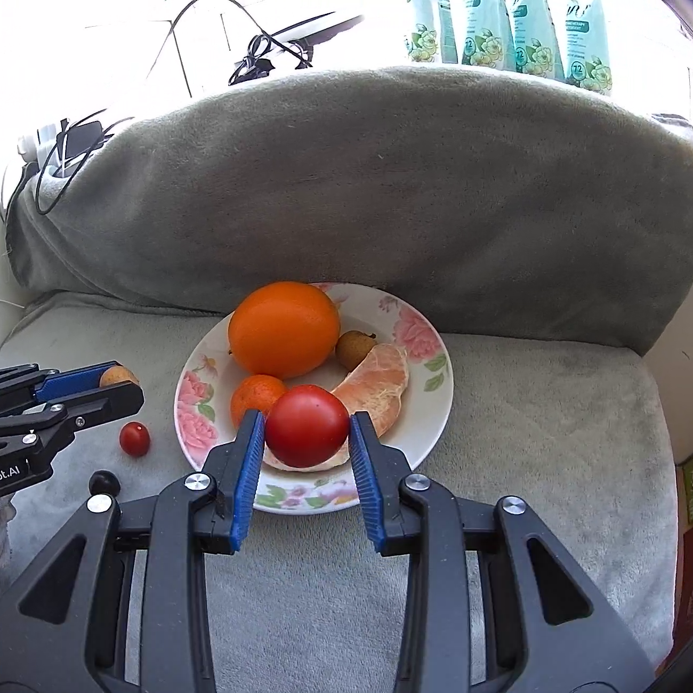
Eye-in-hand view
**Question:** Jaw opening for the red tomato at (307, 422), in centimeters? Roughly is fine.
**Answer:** Something like 3 centimeters.

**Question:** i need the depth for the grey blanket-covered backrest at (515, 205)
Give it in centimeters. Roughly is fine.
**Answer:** About 15 centimeters from the camera.

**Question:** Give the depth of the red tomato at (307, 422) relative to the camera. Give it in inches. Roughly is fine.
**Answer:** The camera is 4 inches from the red tomato at (307, 422).

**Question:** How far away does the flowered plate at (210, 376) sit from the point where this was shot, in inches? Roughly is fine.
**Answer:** Close to 9 inches.

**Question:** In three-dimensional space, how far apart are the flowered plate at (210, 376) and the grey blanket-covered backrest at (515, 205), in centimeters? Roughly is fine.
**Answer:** It comes to 23 centimeters.

